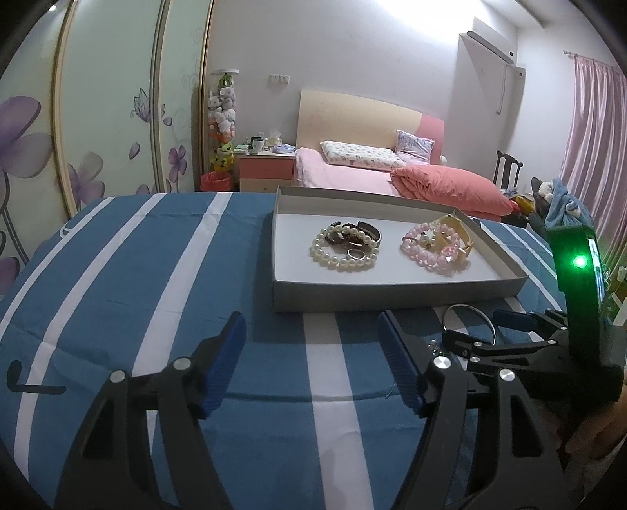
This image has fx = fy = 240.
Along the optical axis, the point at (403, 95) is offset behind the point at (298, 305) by 164.3 cm.
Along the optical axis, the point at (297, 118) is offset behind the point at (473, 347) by 177.6 cm.
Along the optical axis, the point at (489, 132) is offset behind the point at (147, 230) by 178.0 cm.
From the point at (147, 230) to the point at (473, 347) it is 38.2 cm.
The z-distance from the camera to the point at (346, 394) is 14.3 cm.
